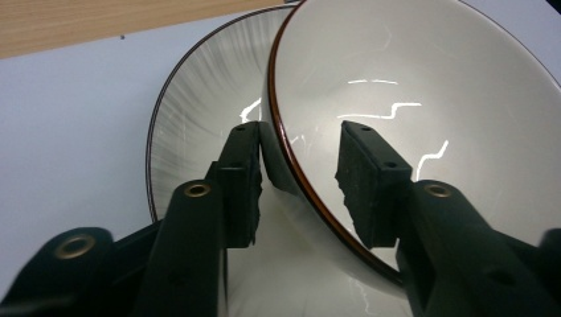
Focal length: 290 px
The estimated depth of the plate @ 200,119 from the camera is 13.1 cm.
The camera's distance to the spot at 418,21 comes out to 10.9 cm.
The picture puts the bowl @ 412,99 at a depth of 13.5 cm.
